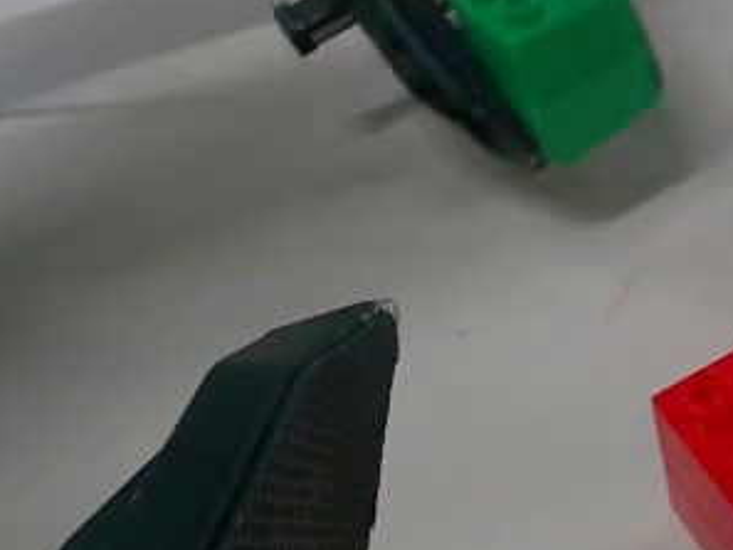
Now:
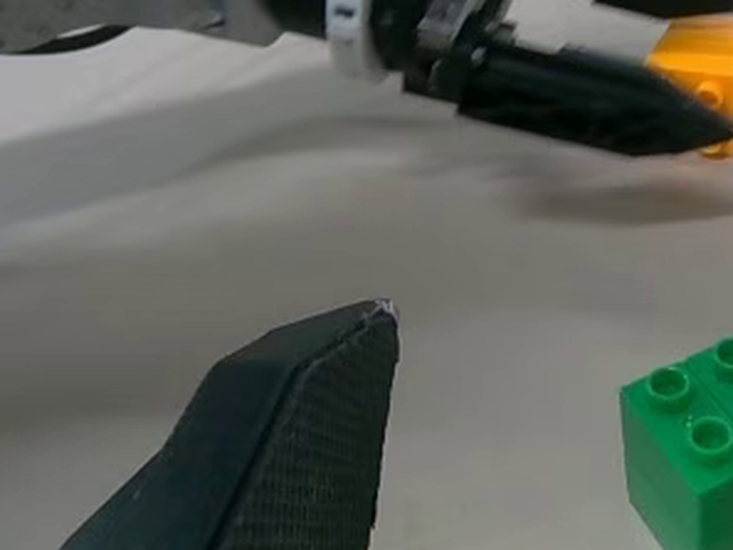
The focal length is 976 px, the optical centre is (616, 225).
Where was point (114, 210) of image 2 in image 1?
[25, 114]
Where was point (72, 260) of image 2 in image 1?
out of view
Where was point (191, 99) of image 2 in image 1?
[85, 6]
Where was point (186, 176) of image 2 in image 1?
[90, 74]
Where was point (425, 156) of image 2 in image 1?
hidden
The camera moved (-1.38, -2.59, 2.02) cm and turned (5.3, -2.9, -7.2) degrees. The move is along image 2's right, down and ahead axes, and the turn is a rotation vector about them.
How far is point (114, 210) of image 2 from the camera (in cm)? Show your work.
Match in image 1: (25, 114)
Lens distortion: too large to triangulate
Depth by eye ≈ 31.3 cm
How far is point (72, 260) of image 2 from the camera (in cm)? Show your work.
Match in image 1: out of view, so can't triangulate
Depth by eye ≈ 29.5 cm
